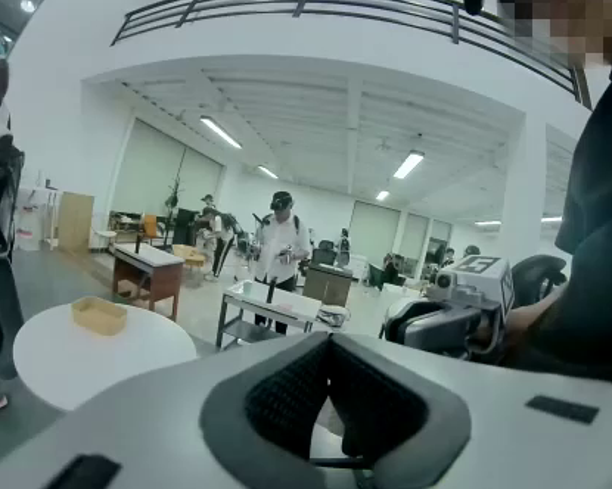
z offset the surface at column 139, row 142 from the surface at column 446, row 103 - 1.83 m.
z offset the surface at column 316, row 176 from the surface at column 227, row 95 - 1.83 m.
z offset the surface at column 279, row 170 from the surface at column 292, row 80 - 2.58 m.
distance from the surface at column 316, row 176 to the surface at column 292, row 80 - 2.48 m.
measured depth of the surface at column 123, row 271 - 1.90 m.
